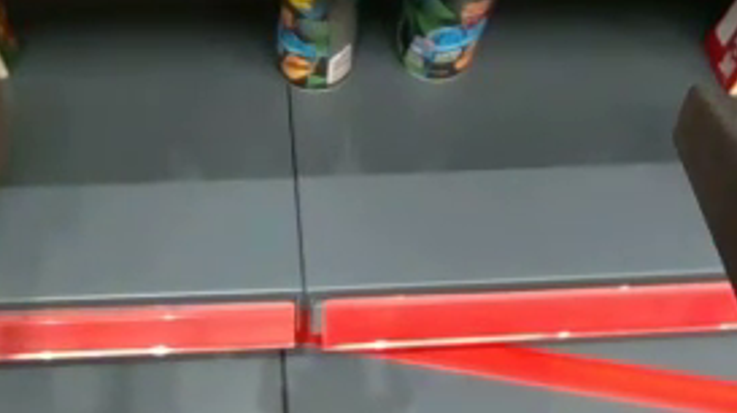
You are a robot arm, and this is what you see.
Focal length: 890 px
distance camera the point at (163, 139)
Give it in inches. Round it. Roughly 25 in
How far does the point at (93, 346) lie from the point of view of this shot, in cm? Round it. Roughly 60 cm
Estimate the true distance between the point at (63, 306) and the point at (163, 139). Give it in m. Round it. Roughly 0.14 m
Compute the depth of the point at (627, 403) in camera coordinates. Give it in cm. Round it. Roughly 97 cm
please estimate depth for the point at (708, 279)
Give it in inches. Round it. Roughly 25 in
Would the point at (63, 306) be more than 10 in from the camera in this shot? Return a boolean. True
